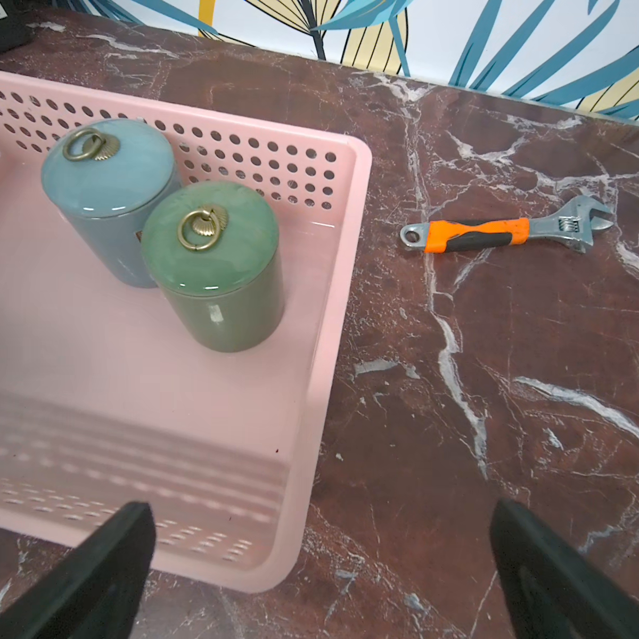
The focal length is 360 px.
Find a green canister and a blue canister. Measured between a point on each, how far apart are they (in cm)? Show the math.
Green canister: pixel (211, 248), depth ≈ 19.8 cm
Blue canister: pixel (107, 182), depth ≈ 21.7 cm
Difference in the image plane ≈ 8.0 cm
Depth difference = 21.7 − 19.8 = 1.9 cm
Straight-line distance = √(difference in the image plane² + depth difference²) = √(8.0² + 1.9²) = 8.2 cm
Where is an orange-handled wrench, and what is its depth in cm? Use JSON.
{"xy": [504, 230], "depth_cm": 31.8}
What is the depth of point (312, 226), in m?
0.323
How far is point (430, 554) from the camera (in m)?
0.223
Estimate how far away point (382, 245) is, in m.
0.321
